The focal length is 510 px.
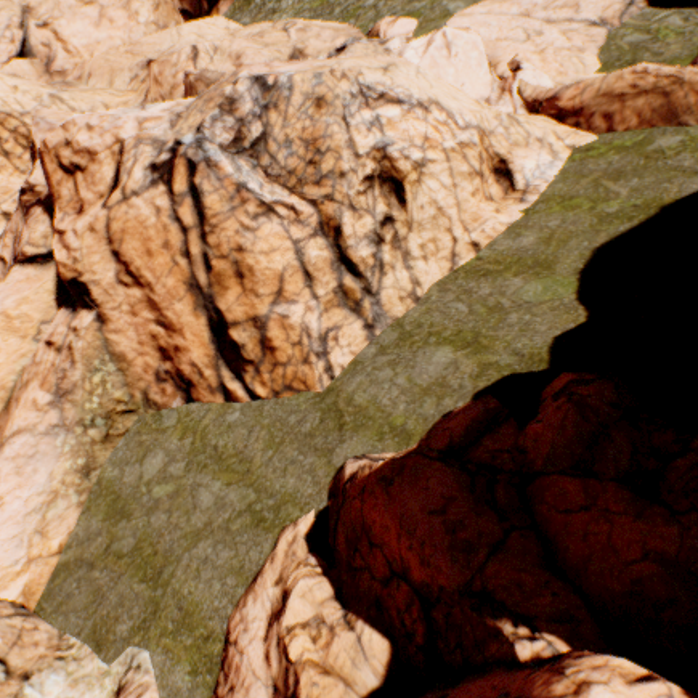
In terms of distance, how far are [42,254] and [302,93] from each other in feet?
40.0

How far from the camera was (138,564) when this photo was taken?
12.9 metres

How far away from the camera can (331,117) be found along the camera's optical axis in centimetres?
1430

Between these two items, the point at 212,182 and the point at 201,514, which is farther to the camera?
the point at 212,182

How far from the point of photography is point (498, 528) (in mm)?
8705

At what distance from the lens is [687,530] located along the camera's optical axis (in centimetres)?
728

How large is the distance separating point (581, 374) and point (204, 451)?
1006 cm

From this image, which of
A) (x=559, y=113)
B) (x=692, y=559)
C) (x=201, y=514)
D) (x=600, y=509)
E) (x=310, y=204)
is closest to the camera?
(x=692, y=559)

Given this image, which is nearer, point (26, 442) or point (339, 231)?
point (339, 231)

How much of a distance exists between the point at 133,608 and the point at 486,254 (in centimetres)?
1341

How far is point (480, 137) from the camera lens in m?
16.1

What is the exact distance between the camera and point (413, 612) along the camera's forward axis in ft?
29.2

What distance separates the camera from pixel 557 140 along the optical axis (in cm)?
1813

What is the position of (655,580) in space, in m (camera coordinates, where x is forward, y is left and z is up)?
(6.90, -3.75, -2.83)

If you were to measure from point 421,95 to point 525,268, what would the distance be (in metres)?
6.03

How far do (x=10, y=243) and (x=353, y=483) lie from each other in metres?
19.3

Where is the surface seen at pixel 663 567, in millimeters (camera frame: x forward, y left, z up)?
(6972, -3888, -2699)

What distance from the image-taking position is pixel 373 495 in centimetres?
1015

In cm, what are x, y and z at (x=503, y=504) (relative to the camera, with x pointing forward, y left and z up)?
(934, -262, -266)

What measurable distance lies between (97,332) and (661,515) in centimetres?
1549

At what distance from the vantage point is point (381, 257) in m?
14.9

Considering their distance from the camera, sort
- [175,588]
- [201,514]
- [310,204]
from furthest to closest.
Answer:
1. [310,204]
2. [201,514]
3. [175,588]

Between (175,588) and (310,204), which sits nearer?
(175,588)
